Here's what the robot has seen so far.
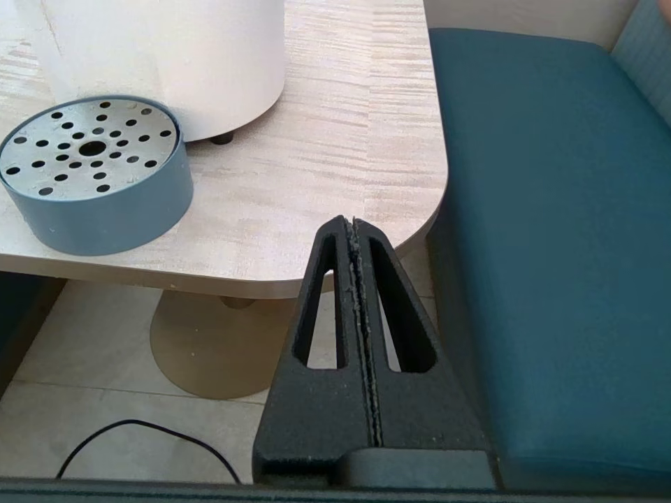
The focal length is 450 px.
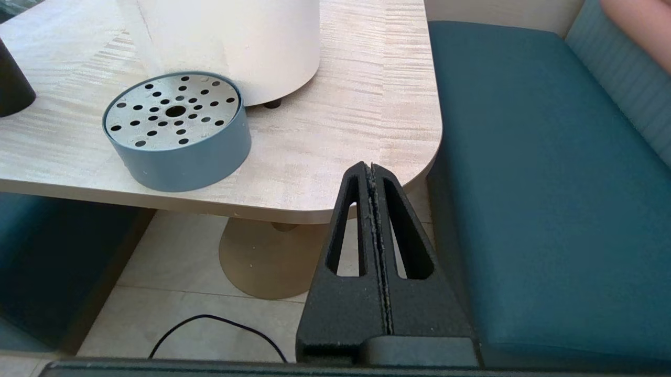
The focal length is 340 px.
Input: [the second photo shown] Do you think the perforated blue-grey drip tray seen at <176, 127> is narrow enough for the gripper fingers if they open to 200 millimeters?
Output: yes
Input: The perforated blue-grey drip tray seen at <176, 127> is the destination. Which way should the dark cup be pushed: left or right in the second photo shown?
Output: right
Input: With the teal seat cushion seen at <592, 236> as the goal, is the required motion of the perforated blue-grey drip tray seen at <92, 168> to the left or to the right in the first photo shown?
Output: right
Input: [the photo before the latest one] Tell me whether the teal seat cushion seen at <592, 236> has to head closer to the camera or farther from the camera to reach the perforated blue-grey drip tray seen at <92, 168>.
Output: closer
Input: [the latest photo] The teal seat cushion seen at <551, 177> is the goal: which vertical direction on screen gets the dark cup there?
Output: down
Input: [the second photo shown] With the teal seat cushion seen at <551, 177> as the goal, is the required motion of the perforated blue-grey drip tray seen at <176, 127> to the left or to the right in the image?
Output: right
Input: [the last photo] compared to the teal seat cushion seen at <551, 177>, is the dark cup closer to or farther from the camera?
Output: closer
